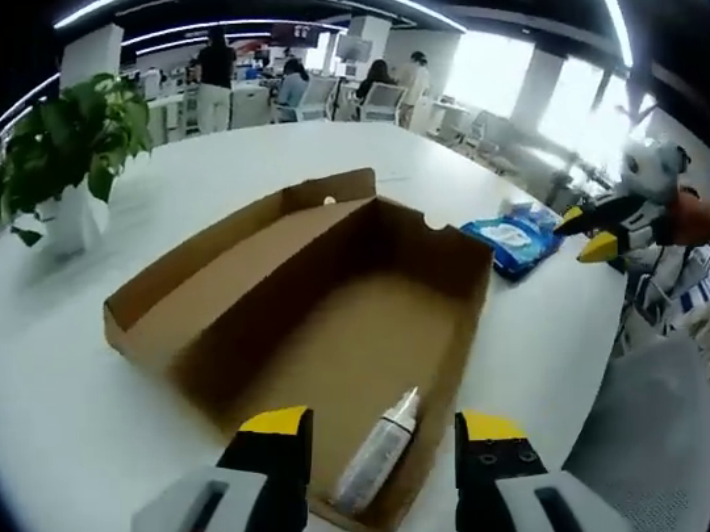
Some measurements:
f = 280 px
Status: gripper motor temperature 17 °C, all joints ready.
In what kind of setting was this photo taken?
It was taken in an office with desks, chairs and people in the background.
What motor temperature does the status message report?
17 °C
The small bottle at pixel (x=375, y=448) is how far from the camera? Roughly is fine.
about 162mm
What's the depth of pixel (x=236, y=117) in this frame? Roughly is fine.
about 2329mm
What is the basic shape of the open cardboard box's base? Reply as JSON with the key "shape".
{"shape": "rectangular"}
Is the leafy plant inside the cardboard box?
No, it isn't.
